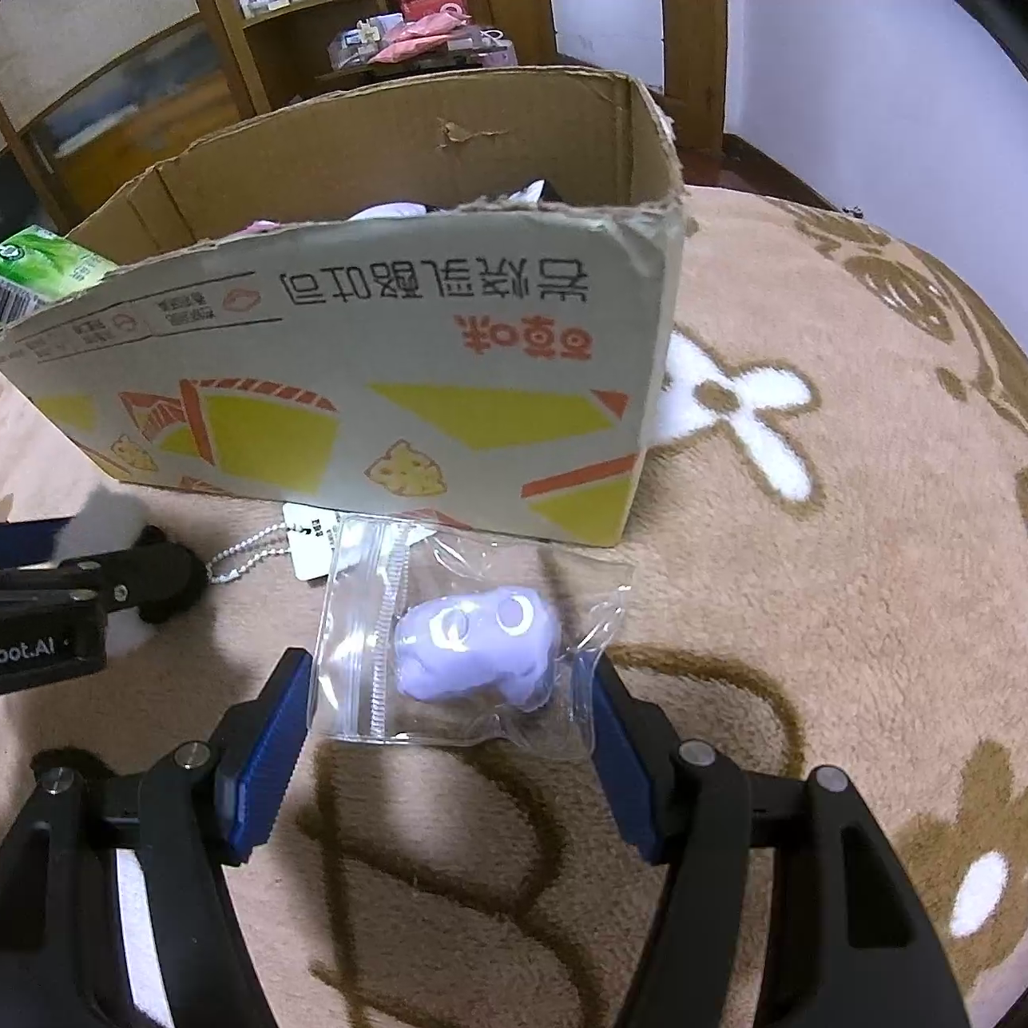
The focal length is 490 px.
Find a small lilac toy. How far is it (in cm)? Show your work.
Position in the image: (479, 648)
Opposite edges: (393, 637), (558, 651)
Size in the image = √((558 - 393)² + (651 - 637)²) = 166 px
True size ≈ 4.5 cm
Depth = focal length × true size / size in the image = 490 × 4.5 / 166 = 13.3 cm
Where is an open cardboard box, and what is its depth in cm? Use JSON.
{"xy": [367, 360], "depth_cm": 9.8}
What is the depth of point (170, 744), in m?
0.14
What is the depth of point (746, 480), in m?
0.14
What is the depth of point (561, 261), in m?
0.07
